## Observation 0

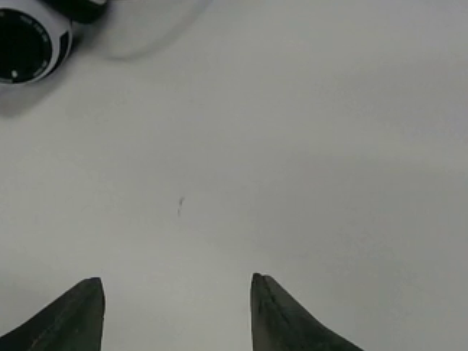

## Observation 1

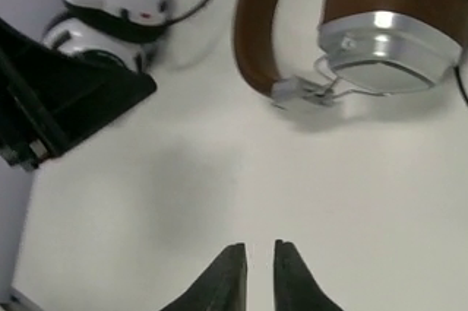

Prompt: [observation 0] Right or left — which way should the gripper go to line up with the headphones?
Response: left

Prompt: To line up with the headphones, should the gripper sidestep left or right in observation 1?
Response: right

